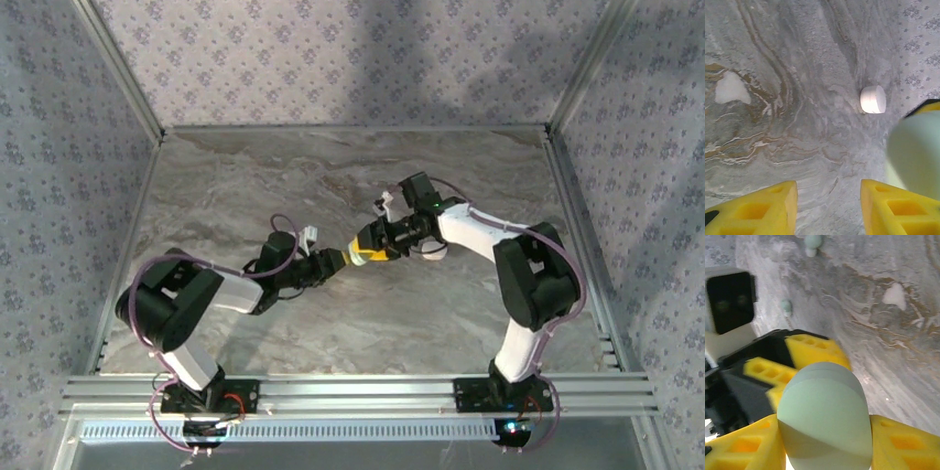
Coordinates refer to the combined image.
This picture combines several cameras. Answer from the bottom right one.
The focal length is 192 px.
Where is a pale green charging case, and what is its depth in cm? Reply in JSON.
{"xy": [824, 416], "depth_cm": 7.6}
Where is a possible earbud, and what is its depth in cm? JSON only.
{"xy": [786, 308], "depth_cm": 29.4}
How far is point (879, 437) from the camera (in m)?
0.07
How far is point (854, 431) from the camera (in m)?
0.07
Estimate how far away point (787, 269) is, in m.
0.28
